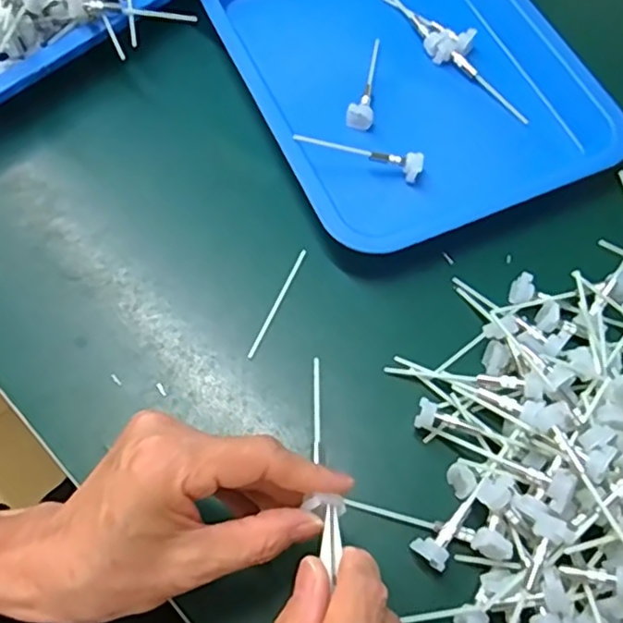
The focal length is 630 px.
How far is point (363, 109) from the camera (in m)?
0.452
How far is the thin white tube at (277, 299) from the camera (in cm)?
38.7
